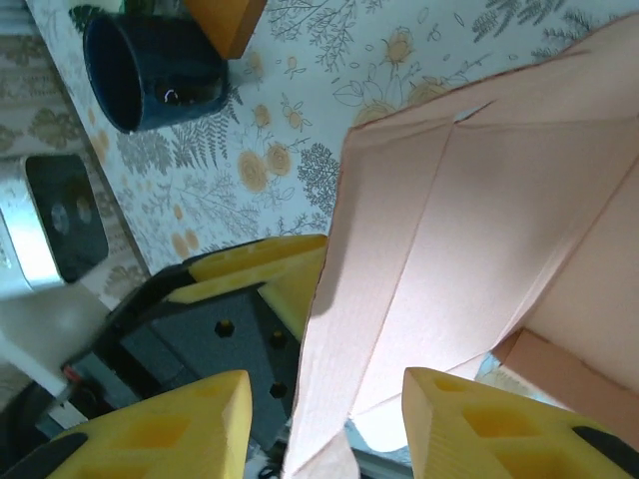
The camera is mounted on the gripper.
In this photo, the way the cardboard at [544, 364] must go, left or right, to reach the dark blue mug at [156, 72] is left.
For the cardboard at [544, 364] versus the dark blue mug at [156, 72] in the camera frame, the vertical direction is down.
